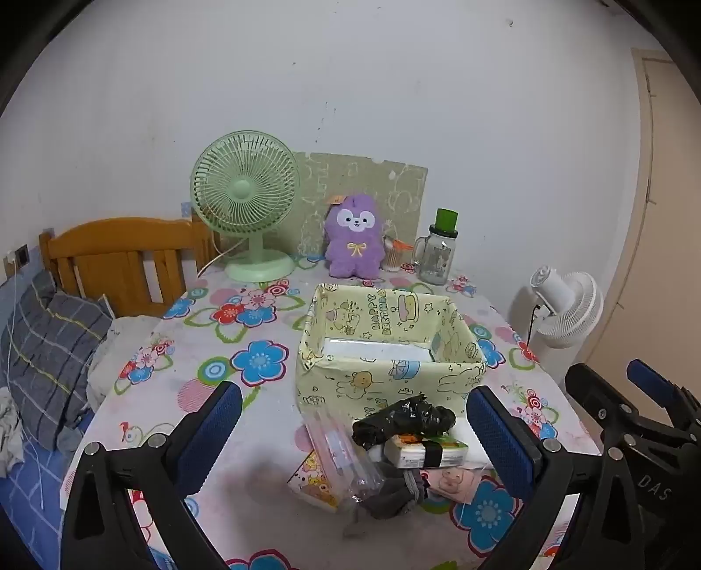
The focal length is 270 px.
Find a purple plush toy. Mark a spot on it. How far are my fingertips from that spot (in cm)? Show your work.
Where the fingertips would meet: at (352, 376), depth ≈ 13.1 cm
Purple plush toy: at (354, 226), depth ≈ 60.3 cm
Ahead = object depth - fingertip depth = 60.3 - 13.1 = 47.2 cm
Right of the fingertips ≈ 0.2 cm
Down from the fingertips ≈ -21.9 cm
Distance = √(ahead² + right² + down²) = √(47.2² + 0.2² + (-21.9)²) = 52.0 cm
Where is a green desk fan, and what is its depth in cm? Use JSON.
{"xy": [244, 183], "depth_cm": 41.2}
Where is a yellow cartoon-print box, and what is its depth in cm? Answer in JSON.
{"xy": [356, 386], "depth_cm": 25.5}
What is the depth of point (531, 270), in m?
0.815
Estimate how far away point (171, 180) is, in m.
0.571
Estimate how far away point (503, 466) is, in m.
0.068
